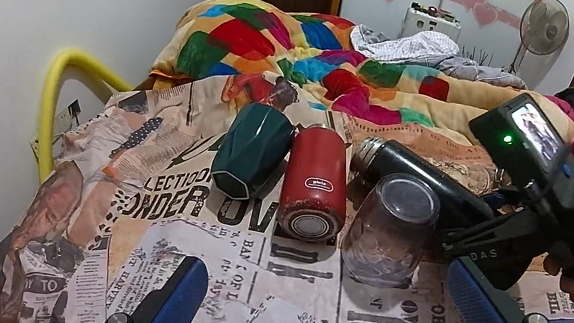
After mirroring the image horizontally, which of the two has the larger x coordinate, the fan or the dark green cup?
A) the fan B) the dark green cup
B

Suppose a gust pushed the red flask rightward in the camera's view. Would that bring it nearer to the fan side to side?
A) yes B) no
A

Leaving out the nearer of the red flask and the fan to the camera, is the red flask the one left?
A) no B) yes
A

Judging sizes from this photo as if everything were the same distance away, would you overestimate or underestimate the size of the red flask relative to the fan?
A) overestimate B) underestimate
A

